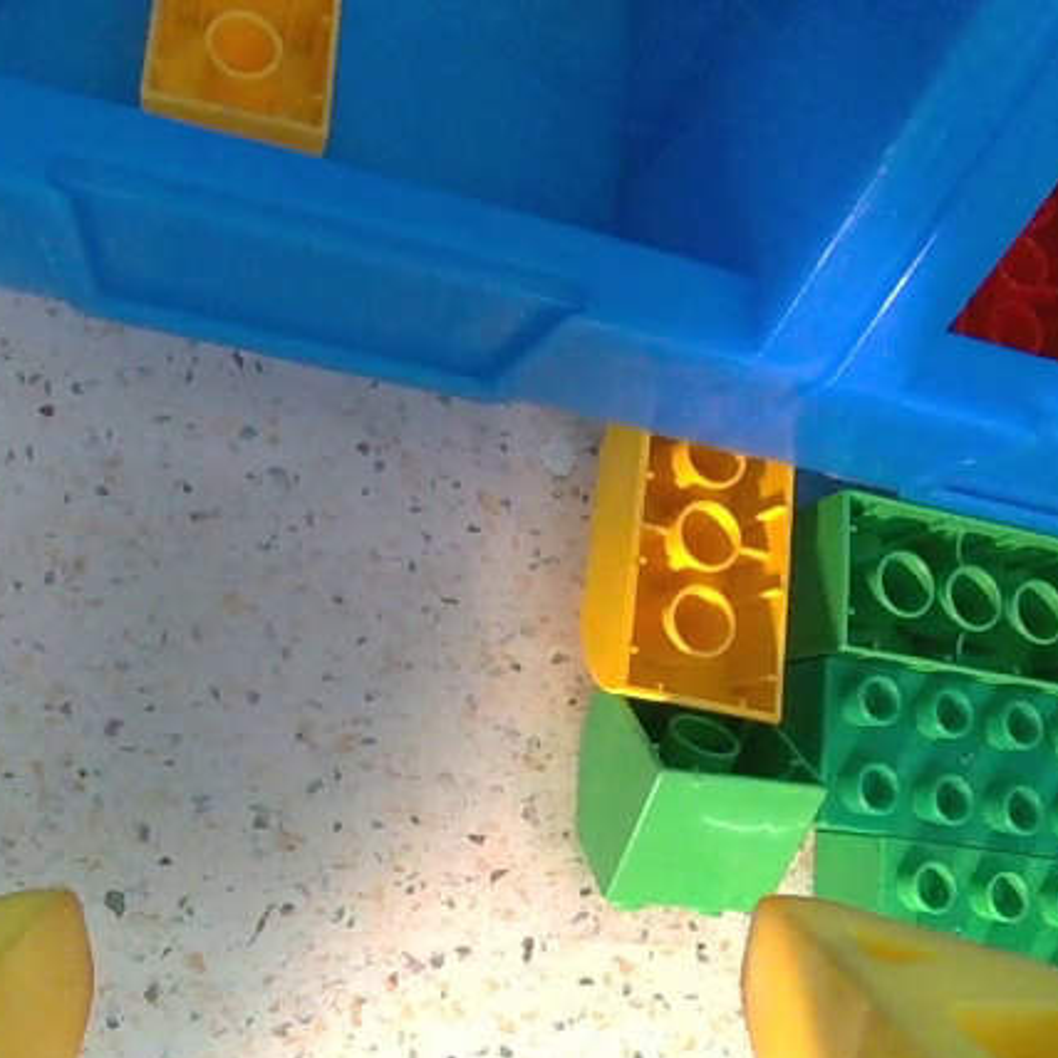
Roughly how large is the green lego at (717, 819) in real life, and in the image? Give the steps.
Real span ~ 3.8 cm
Opposite edges: (578, 792), (802, 837)
Apparent span = sqrt((802 - 578)**2 + (837 - 792)**2) = 228 px
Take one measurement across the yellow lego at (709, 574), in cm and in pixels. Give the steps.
Real span ~ 3.6 cm
Opposite edges: (589, 564), (787, 582)
Apparent span = sqrt((787 - 589)**2 + (582 - 564)**2) = 199 px
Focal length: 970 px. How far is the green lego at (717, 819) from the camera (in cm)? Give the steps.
Distance = focal length * real span / apparent span = 970 * 3.8 / 228 = 16.2 cm
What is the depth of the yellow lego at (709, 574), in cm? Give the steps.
Distance = focal length * real span / apparent span = 970 * 3.6 / 199 = 17.5 cm
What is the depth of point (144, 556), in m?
0.171
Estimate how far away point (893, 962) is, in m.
0.075
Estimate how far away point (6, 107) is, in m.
0.120
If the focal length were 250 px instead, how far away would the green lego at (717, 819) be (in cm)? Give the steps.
Distance = focal length * real span / apparent span = 250 * 3.8 / 228 = 4.2 cm
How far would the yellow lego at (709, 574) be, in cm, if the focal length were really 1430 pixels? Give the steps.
Distance = focal length * real span / apparent span = 1430 * 3.6 / 199 = 25.9 cm
